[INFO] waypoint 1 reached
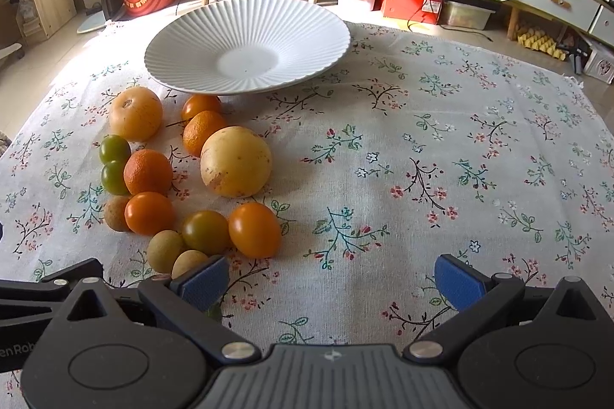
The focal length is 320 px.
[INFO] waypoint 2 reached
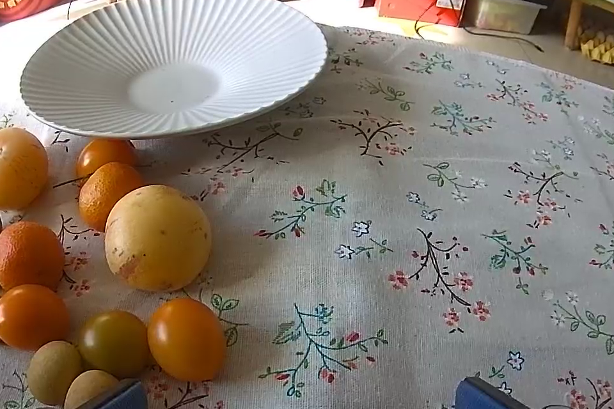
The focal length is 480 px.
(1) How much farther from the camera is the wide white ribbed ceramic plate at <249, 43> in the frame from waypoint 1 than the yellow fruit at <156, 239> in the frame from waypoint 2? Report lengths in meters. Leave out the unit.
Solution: 0.133
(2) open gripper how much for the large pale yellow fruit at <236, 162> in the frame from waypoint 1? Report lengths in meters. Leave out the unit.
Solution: 0.049
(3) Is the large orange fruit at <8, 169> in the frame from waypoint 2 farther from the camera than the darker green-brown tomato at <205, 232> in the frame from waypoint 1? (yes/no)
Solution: Yes.
